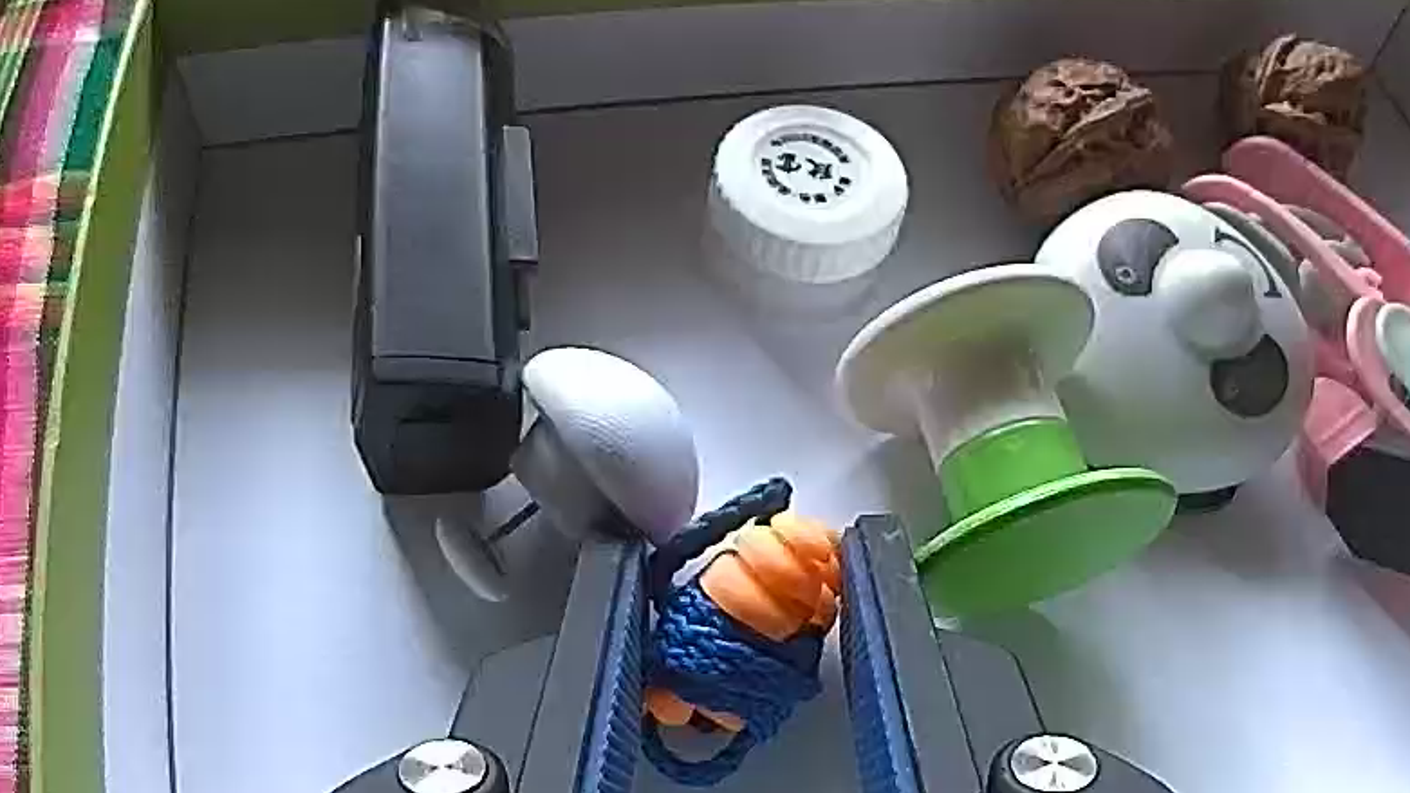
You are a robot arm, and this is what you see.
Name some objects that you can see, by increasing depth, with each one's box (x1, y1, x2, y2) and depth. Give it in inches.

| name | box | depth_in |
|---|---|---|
| white mushroom-shaped object | [437, 347, 699, 598] | 4.5 |
| green and white spool | [838, 266, 1177, 616] | 5.0 |
| white panda toy | [1036, 191, 1314, 509] | 5.4 |
| white bottle cap | [708, 105, 908, 287] | 5.7 |

